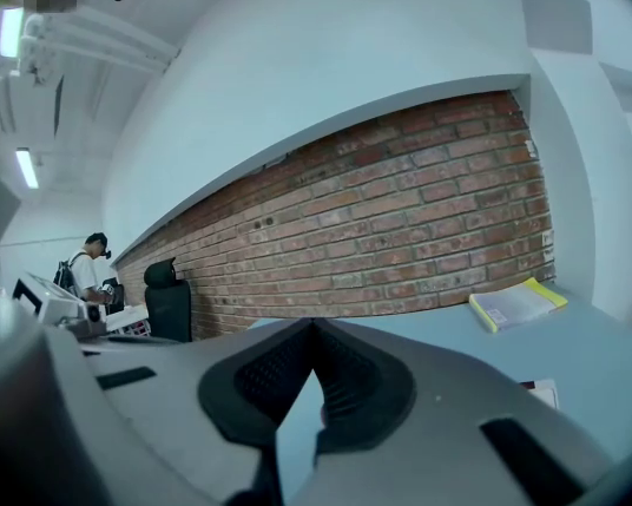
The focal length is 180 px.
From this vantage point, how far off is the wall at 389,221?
556 millimetres
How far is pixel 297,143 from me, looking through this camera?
546 millimetres
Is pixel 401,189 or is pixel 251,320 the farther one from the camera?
Pixel 251,320
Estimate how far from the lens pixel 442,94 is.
340 millimetres
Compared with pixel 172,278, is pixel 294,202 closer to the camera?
Yes
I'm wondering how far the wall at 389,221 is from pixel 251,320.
818 millimetres
